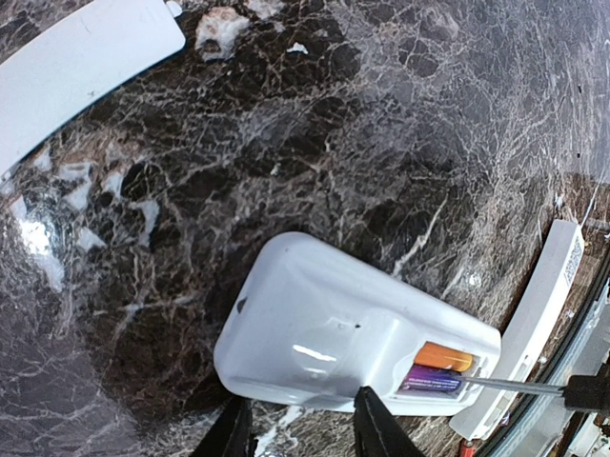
Does the ray from the fingers go within 1.2 in of the orange battery at (435,356)? (Y/N) Answer: N
How far does the TCP still need to travel forward to reach the level of the orange battery at (435,356)? Answer: About 0.6 in
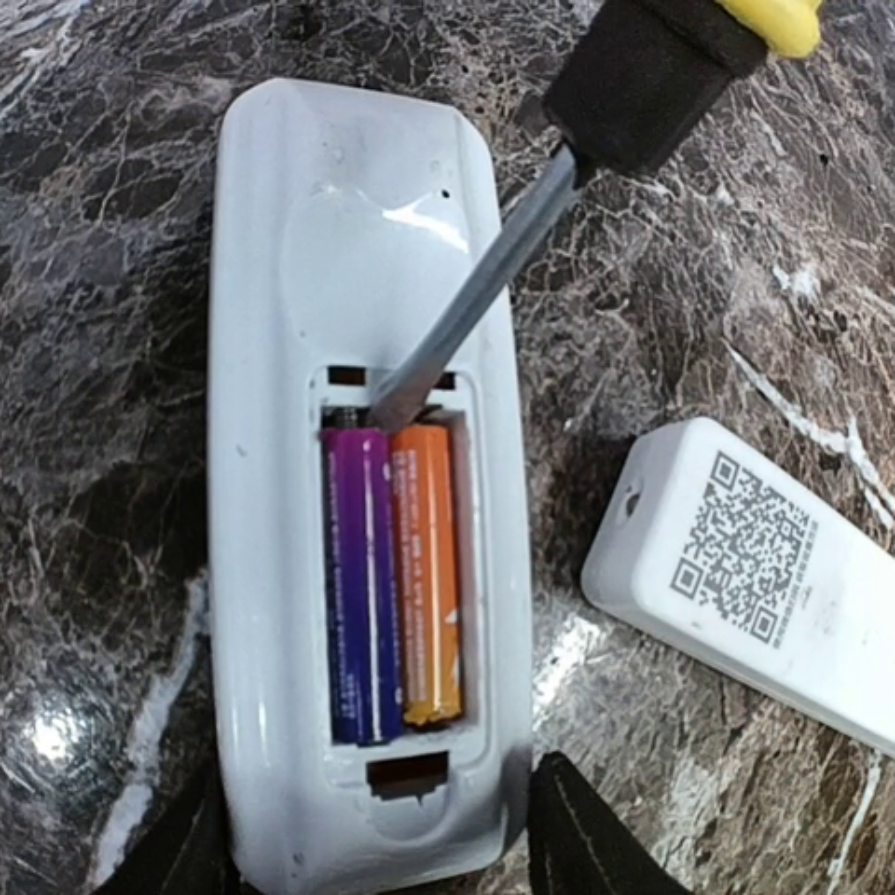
Does the ray from the fingers go within 0.66 in of the purple battery? (Y/N) Answer: N
